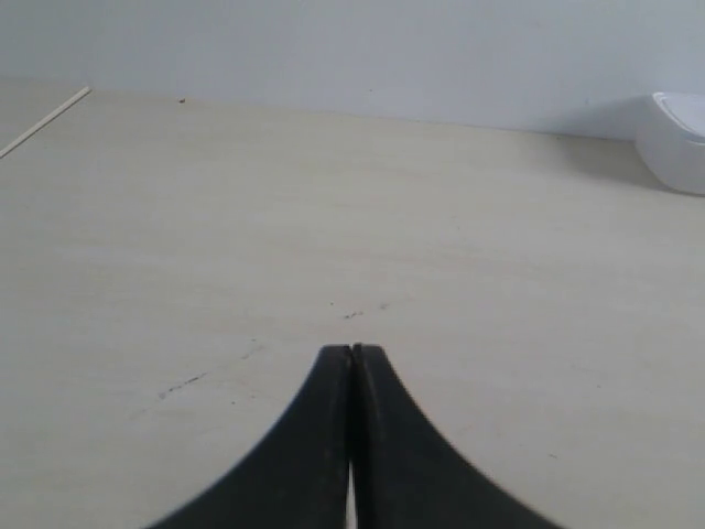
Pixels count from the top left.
Operator: Between pixel column 490, row 387 and pixel column 380, row 449, which is at greater depth?
Robot: pixel column 490, row 387
Operator: Estimate how far from the lens pixel column 223, row 107 is. (Unit: centimetres) Leave out the unit.
Robot: 66.6
Operator: Tell me whether pixel column 42, row 189 is closer to the camera than pixel column 436, row 358. Write 1 for yes and 0 for no.
Robot: 0
